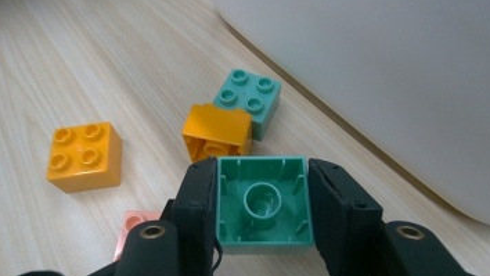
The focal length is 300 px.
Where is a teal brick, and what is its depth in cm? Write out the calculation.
Location: (249, 95)
Edge pixels: (220, 90), (272, 113)
Apparent size = √((272 − 220)² + (113 − 90)²) = 57 px
Physical size ≈ 3.2 cm
Distance from the camera = focal length × physical size ÷ apparent size = 300 × 3.2 ÷ 57 = 16.8 cm
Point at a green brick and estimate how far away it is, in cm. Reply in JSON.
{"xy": [263, 204], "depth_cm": 11.3}
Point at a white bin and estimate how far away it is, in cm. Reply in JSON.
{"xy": [386, 72], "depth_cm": 12.6}
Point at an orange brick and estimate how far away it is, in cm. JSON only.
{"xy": [216, 132], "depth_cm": 14.5}
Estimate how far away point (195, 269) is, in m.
0.077
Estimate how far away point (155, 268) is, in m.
0.058
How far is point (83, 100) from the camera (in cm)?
20.0
